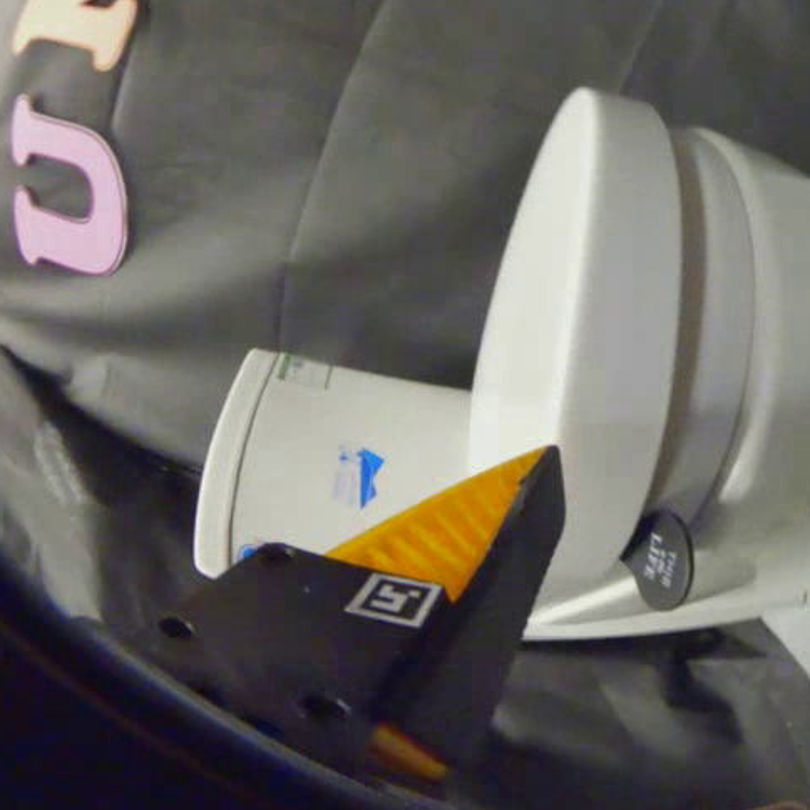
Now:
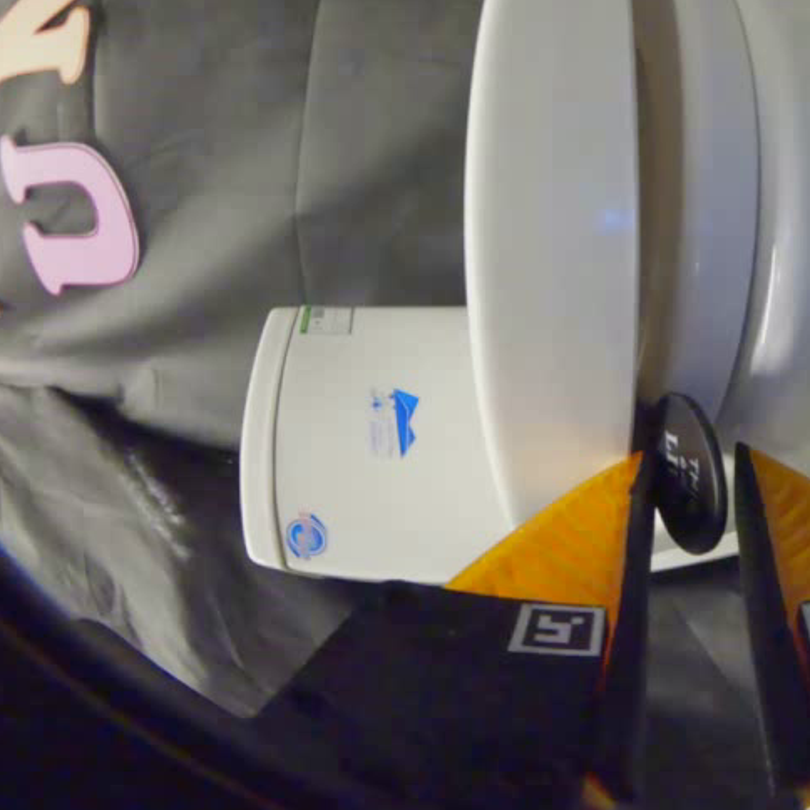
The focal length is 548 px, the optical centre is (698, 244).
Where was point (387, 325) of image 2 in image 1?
[361, 389]
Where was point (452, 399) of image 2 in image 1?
[417, 467]
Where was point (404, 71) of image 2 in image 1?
[419, 152]
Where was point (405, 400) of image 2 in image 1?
[371, 460]
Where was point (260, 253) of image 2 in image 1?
[243, 288]
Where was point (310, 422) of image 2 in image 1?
[275, 464]
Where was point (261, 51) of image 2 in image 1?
[290, 97]
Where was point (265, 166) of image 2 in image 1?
[268, 209]
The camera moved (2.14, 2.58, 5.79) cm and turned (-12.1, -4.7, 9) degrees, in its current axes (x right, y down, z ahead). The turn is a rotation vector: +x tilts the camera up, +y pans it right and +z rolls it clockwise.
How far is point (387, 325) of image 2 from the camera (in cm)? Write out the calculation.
Match in image 1: (361, 389)
Lens distortion: too large to triangulate
Depth ≈ 49.9 cm
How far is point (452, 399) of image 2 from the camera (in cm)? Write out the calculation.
Match in image 1: (417, 467)
Lens distortion: too large to triangulate
Depth ≈ 45.5 cm
